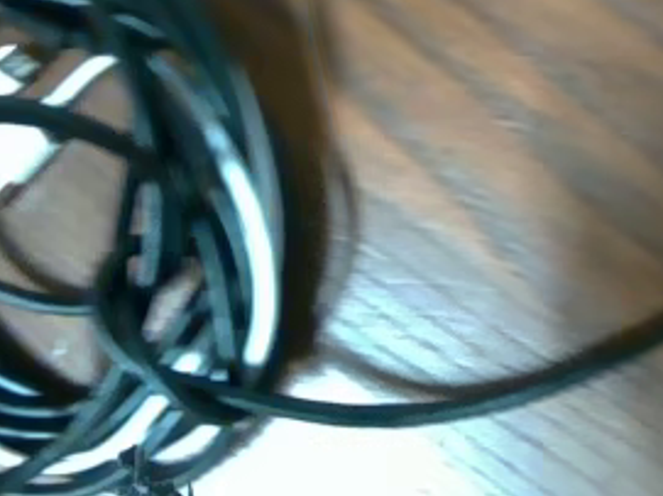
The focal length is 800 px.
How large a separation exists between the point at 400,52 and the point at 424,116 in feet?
0.048

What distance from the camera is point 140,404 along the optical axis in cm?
17.9

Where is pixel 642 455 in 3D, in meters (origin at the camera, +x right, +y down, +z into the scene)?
(0.061, 0.041, 0.148)

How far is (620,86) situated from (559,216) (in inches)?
1.10

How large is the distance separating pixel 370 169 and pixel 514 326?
4.5 centimetres

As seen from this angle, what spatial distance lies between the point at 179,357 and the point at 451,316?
0.192 feet

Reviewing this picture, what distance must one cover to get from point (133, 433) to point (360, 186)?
0.243 feet

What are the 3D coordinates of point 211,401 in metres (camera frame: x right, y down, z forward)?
(-0.024, 0.031, 0.167)

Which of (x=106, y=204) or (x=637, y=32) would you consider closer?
(x=637, y=32)

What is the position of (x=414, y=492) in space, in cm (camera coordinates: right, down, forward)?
(1.8, 5.2, 16.7)

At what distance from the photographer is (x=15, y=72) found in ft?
0.662

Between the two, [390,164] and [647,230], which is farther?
[390,164]

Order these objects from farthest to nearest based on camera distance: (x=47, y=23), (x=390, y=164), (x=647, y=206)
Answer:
(x=47, y=23) → (x=390, y=164) → (x=647, y=206)

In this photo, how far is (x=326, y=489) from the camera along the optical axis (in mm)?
175

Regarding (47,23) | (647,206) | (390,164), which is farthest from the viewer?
(47,23)

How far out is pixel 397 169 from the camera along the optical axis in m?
0.167

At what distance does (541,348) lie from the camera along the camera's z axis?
0.156 metres

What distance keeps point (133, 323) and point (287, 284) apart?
3.3 centimetres

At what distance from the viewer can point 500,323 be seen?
0.523 ft

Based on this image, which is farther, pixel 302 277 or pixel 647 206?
pixel 302 277

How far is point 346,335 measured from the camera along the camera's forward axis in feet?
0.566

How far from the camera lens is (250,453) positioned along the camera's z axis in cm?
18.2

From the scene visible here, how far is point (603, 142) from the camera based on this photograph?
151mm
